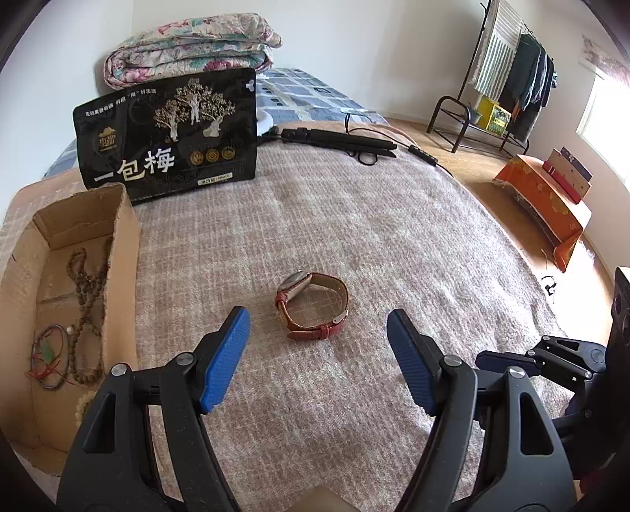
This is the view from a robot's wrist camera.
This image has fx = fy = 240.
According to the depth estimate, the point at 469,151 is 1654mm from the camera.
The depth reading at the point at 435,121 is 1737mm.
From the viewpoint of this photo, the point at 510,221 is 1028mm away.
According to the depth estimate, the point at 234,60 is 729mm from the camera.
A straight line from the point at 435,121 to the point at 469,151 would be 398mm long.
